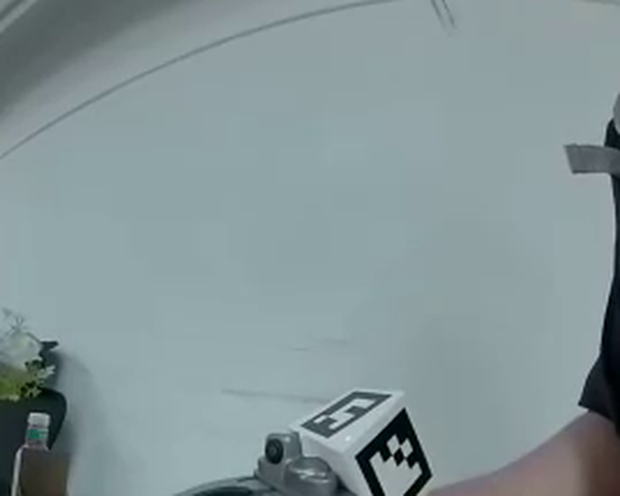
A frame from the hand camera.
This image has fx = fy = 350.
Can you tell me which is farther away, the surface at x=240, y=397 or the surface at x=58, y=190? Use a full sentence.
Seen from the camera, of the surface at x=240, y=397 and the surface at x=58, y=190 the further one is the surface at x=58, y=190.

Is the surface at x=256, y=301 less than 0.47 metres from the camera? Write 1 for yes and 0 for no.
0

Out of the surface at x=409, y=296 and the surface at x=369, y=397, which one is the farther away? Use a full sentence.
Comparing the surface at x=369, y=397 and the surface at x=409, y=296, the more distant object is the surface at x=409, y=296.

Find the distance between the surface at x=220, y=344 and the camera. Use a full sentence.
From where the picture was taken, the surface at x=220, y=344 is about 0.775 metres away.

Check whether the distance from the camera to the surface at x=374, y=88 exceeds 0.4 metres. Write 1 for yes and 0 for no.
1

